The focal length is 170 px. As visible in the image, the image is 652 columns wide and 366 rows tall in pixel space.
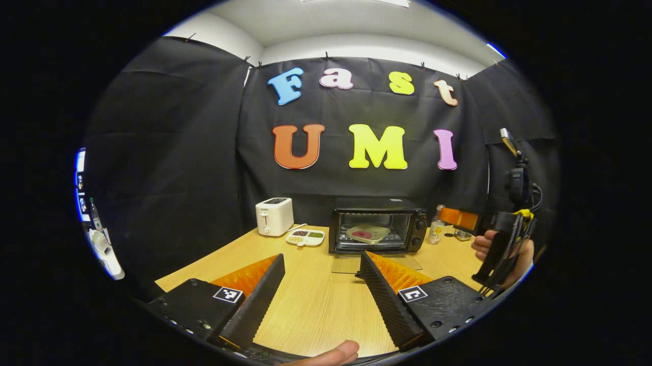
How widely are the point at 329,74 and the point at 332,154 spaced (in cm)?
64.5

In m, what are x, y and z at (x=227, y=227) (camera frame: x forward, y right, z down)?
(0.826, -0.575, 0.276)

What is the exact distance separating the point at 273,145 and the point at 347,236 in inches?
27.78

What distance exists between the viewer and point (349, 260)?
0.481 meters

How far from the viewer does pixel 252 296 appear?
0.068 meters

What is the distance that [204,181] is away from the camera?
2.265 ft

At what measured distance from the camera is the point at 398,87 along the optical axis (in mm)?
809

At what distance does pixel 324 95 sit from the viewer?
854 mm

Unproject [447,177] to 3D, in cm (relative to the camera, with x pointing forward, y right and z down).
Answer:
(78.7, 76.4, -6.5)

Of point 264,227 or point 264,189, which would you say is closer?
point 264,227

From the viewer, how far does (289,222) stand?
2.517 ft

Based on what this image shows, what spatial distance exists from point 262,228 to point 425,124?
43.65 inches

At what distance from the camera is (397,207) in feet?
1.673

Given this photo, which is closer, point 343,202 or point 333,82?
point 343,202

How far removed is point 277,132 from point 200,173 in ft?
1.678

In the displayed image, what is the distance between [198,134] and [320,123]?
691 millimetres

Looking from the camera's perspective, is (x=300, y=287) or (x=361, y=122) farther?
(x=361, y=122)

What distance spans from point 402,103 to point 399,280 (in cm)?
109.0

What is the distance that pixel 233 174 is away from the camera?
85.8 cm

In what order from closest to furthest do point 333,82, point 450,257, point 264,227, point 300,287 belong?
point 300,287
point 450,257
point 264,227
point 333,82

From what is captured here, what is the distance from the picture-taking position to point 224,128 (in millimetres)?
760

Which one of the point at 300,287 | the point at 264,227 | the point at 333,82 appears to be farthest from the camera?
the point at 333,82

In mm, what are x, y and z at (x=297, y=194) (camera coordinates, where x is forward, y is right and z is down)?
(904, -145, 48)
